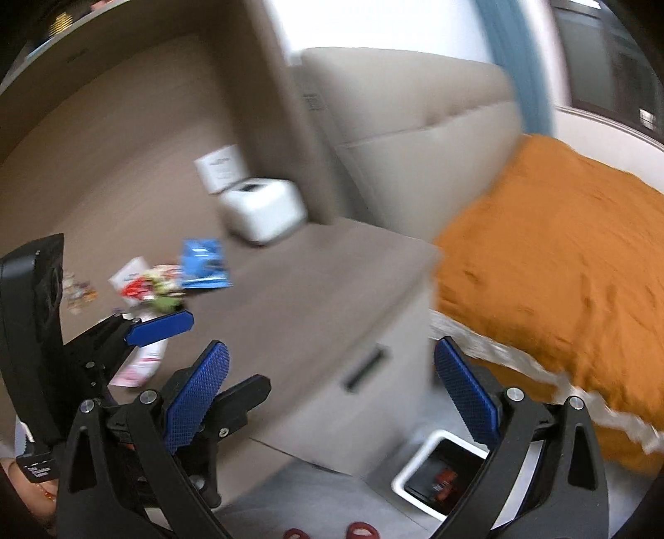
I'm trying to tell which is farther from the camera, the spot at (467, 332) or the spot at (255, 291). spot at (467, 332)
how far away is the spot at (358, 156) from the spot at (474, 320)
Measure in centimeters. 48.8
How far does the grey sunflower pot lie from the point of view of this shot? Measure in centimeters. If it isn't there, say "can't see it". can't see it
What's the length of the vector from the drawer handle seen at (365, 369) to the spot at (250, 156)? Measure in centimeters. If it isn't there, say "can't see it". 49.2
